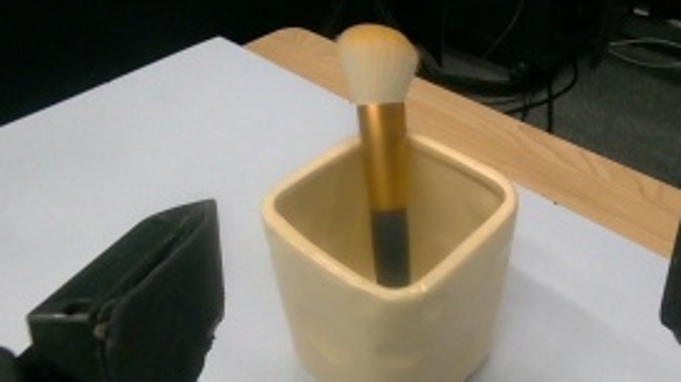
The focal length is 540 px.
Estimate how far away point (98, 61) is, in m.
1.07
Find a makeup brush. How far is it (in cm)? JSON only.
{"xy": [375, 51], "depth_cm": 21.9}
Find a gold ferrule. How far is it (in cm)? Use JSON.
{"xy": [382, 126], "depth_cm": 23.0}
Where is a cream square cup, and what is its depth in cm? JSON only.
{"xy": [390, 343], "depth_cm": 19.3}
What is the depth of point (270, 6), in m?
1.39
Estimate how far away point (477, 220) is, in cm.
24.5
